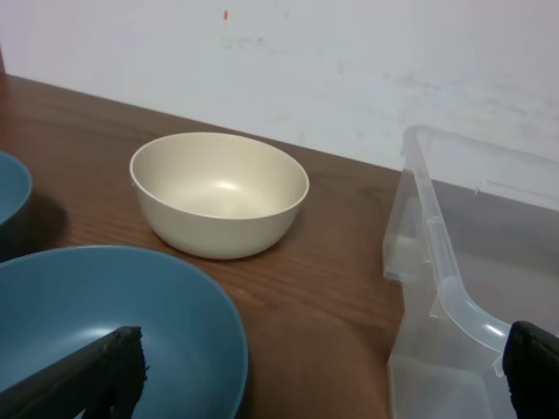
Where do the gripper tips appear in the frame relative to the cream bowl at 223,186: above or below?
Below.
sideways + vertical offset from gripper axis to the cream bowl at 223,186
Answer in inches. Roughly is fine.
4 in to the left / 4 in down.
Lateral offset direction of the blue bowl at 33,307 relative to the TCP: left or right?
Left.
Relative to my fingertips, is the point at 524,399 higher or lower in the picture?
Lower.
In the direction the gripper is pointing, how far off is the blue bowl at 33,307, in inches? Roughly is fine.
~5 in.
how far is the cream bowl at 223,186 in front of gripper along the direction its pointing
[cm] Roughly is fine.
~33 cm.
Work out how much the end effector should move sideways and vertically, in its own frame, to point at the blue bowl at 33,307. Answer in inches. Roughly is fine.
7 in to the left / 4 in down.
